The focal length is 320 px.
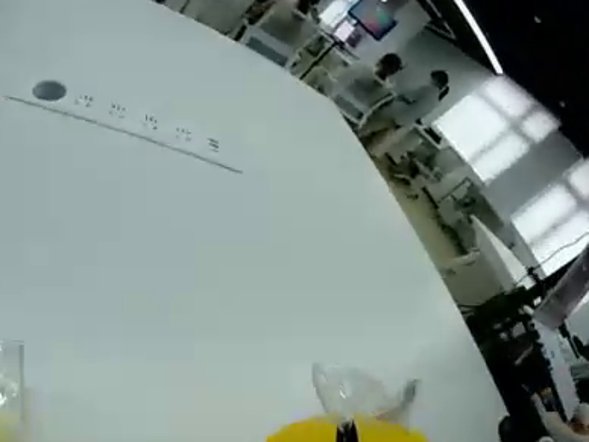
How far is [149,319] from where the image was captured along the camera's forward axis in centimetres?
19.1

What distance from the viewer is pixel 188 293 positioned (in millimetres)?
226

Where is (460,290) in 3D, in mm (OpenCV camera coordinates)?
(1559, 635, 2690)

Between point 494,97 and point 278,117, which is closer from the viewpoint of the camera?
point 278,117

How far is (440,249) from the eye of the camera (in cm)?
363.4

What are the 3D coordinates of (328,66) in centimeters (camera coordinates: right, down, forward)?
(31.9, -175.4, 332.2)

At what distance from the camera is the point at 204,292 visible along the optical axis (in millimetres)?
236

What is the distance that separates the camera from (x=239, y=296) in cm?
25.5

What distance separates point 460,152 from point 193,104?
5.179m

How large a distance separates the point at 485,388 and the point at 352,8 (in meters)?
3.523

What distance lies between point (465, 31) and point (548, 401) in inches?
233.03

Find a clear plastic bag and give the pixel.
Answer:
(355, 394)

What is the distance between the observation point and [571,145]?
3.394m

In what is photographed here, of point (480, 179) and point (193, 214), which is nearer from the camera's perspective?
point (193, 214)

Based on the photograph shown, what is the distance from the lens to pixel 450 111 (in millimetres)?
4953

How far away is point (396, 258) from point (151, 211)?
39.7 centimetres

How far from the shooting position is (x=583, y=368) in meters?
1.282

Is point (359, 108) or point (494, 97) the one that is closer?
point (359, 108)
